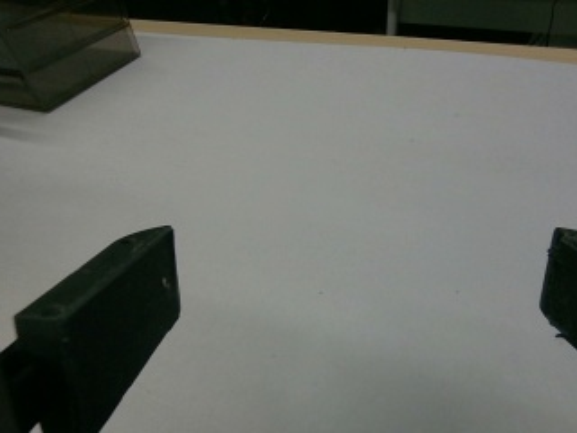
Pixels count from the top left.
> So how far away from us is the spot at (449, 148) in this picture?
approx. 262 mm
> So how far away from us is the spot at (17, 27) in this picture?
approx. 328 mm
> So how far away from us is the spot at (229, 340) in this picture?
approx. 178 mm
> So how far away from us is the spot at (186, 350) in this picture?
approx. 177 mm
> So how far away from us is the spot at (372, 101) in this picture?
approx. 319 mm
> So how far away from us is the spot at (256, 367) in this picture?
approx. 167 mm
